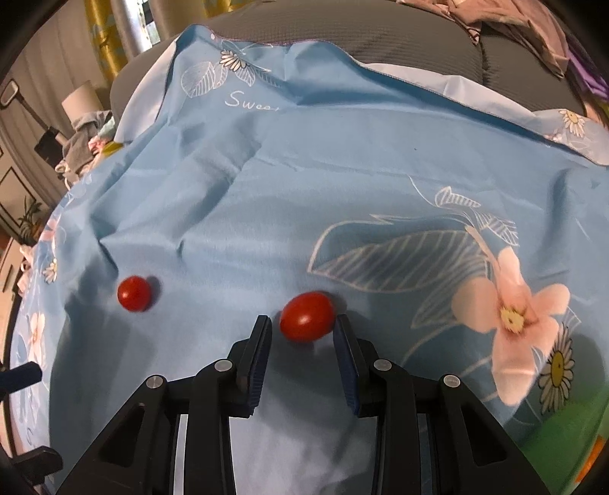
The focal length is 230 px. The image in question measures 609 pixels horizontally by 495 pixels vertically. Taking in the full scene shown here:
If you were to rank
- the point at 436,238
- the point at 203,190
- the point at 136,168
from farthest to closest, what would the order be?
the point at 136,168 > the point at 203,190 > the point at 436,238

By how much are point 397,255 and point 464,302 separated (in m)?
0.043

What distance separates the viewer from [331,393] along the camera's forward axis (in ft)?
0.352

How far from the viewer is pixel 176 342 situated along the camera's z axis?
0.433ft

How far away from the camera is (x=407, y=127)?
0.228m

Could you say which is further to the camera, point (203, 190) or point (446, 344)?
point (203, 190)

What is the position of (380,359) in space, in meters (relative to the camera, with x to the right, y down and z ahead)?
(0.029, 0.037, 0.081)

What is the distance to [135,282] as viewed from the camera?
13.7 cm

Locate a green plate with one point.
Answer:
(563, 442)

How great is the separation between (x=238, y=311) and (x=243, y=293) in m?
0.011

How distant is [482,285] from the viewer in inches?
3.66

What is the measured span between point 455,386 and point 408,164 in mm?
189

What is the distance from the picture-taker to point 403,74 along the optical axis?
22.3 centimetres

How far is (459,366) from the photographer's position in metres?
0.077

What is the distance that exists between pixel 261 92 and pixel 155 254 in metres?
0.301

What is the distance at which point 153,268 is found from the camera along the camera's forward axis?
15.1 centimetres

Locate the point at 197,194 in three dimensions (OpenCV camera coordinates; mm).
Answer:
(-82, -52, 164)

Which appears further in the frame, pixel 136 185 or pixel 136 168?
pixel 136 168
